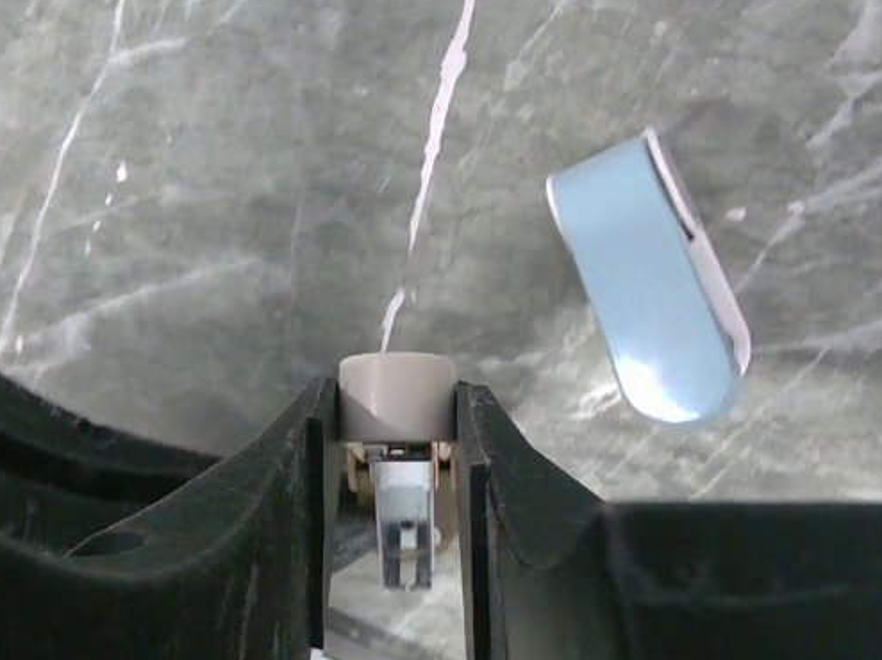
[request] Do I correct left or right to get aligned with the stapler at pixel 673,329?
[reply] right
